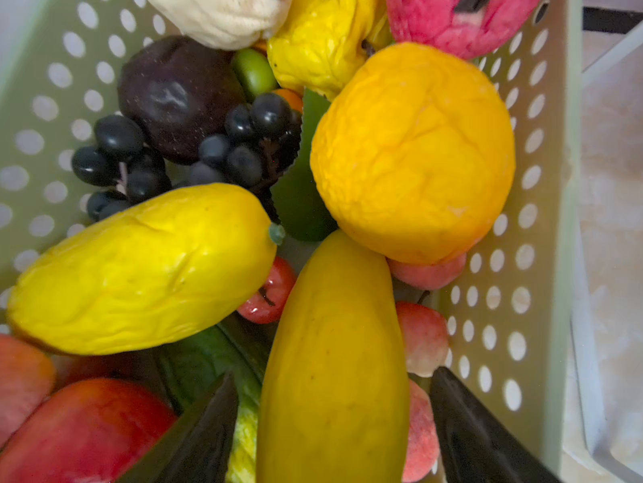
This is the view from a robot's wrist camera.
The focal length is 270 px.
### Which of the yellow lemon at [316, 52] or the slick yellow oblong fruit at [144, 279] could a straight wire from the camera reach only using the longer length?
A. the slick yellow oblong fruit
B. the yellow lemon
B.

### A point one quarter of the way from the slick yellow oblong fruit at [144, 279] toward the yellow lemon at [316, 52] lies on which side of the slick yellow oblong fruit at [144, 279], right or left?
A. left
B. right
B.

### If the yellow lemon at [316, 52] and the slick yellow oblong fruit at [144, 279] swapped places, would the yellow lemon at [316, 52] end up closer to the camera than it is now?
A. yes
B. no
A.

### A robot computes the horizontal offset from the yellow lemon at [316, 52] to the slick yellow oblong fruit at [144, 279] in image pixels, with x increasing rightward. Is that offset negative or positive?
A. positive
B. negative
B.

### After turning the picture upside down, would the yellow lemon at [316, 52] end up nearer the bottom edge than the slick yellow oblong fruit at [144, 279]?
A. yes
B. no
A.

